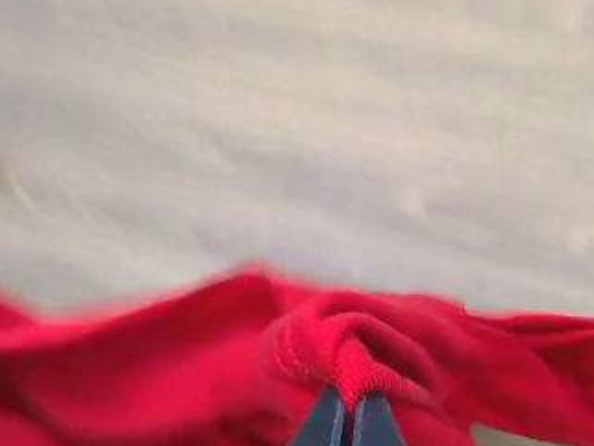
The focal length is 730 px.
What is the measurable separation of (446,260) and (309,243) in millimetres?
92

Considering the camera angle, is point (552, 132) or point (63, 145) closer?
point (552, 132)

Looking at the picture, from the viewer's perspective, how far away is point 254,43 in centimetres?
58.0

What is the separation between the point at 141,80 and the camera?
59.4cm

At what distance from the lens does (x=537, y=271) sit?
43.2 centimetres

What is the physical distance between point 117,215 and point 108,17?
192 millimetres

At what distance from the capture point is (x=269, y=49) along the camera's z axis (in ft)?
1.883

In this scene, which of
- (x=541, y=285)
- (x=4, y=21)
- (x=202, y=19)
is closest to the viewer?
(x=541, y=285)

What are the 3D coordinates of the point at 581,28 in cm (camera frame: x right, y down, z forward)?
(20.0, -13.6, 50.6)

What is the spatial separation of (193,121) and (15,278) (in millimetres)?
169

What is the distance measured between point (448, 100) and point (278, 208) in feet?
0.457

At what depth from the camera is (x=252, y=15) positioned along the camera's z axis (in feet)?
1.950

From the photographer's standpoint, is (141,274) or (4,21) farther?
(4,21)

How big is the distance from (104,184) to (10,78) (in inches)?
5.90

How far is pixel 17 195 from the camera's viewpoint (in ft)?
1.881

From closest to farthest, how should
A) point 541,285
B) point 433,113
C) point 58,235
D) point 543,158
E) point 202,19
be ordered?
1. point 541,285
2. point 543,158
3. point 433,113
4. point 58,235
5. point 202,19

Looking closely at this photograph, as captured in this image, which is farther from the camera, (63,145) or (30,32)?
(30,32)

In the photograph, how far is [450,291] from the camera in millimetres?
442

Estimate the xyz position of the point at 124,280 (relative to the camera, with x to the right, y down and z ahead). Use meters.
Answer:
(-0.116, 0.040, 0.511)

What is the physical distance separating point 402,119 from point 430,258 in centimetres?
10.9

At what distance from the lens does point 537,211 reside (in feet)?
1.477

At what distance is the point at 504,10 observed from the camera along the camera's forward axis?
532mm

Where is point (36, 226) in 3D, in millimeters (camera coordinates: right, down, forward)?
(-188, 4, 554)
